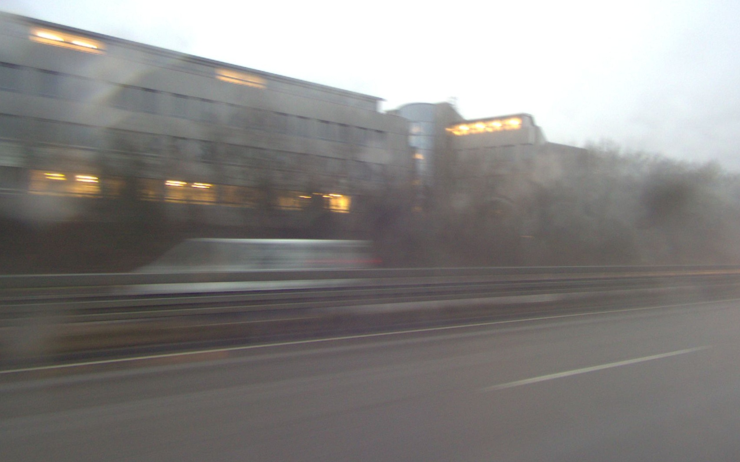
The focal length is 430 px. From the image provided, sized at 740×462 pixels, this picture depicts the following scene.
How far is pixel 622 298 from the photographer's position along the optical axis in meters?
12.9

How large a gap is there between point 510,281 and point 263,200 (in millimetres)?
21029

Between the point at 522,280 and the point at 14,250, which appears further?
the point at 14,250

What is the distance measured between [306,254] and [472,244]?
2918 cm

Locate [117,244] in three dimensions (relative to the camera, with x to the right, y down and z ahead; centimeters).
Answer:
(-1397, 75, 2425)

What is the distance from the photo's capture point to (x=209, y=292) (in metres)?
8.47

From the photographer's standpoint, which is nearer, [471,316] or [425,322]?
[425,322]

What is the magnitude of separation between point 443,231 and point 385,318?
26008mm

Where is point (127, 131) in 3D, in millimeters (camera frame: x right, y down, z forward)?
(-13157, -5192, 23898)

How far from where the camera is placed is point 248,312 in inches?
320

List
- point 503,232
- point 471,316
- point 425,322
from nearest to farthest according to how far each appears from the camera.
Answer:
point 425,322 → point 471,316 → point 503,232

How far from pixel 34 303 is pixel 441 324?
6976 mm

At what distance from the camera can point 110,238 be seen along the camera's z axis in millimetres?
24803

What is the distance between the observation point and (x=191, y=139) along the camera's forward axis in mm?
42764

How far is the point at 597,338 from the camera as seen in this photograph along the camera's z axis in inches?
288

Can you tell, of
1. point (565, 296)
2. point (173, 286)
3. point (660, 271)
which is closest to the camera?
point (173, 286)

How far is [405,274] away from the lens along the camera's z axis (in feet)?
33.0

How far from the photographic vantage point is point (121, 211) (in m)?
24.1

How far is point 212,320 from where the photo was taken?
844 centimetres

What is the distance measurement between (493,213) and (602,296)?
2671 cm

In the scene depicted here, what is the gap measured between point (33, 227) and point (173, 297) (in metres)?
21.3

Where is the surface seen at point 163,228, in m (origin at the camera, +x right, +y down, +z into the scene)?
(-11.59, -0.10, 24.57)

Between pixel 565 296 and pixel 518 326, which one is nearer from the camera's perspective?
pixel 518 326
